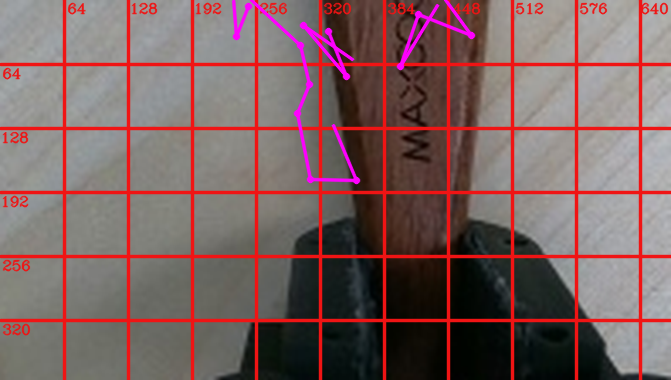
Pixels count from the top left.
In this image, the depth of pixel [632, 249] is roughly 109 mm.
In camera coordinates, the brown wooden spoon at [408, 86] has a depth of 85 mm.
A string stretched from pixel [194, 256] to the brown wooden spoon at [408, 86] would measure 44 mm.
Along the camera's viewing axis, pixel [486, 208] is 109 mm out.
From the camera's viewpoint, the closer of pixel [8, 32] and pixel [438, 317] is pixel [438, 317].
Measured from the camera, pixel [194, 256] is 110 mm away.
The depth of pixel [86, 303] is 111 mm.
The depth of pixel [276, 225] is 110 mm.
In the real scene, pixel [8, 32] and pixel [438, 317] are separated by 74 mm, point to point.
